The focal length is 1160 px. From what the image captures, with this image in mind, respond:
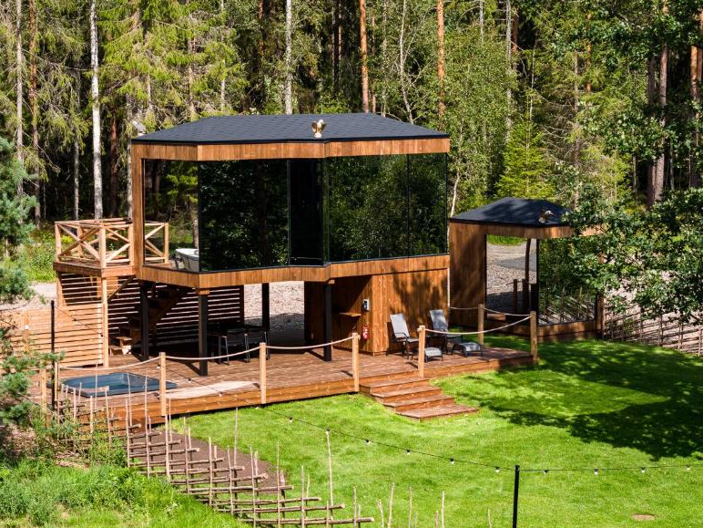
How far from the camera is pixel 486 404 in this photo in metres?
22.4

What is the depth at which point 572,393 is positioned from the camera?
23.4 m

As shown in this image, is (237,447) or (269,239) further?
(269,239)

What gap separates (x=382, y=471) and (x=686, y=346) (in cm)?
1145

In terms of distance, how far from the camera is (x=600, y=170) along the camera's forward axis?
45.4 m

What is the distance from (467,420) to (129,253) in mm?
7900

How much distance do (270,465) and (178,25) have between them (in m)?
23.9

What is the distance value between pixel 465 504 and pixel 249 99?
38.3 metres

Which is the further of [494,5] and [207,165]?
[494,5]

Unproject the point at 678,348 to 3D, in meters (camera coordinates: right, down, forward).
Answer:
(7.78, 2.01, 27.37)

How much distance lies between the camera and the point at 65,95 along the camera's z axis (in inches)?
1660

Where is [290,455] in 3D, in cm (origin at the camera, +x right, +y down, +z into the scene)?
(-101, 315, 1918)

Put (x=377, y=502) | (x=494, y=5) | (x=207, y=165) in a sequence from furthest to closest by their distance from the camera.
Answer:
(x=494, y=5), (x=207, y=165), (x=377, y=502)

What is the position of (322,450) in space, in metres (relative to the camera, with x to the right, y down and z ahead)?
(-0.48, 3.12, 19.52)

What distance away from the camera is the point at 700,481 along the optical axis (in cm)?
1849

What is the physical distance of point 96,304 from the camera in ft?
79.8

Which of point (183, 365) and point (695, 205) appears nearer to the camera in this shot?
point (695, 205)

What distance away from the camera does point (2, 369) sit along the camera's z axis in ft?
67.2

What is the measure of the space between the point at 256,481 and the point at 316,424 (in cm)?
352

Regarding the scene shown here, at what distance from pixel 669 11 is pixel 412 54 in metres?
23.2

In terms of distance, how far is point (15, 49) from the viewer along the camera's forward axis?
128 feet

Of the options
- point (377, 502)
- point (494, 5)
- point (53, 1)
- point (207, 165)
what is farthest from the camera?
point (494, 5)

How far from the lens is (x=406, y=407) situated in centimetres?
2186
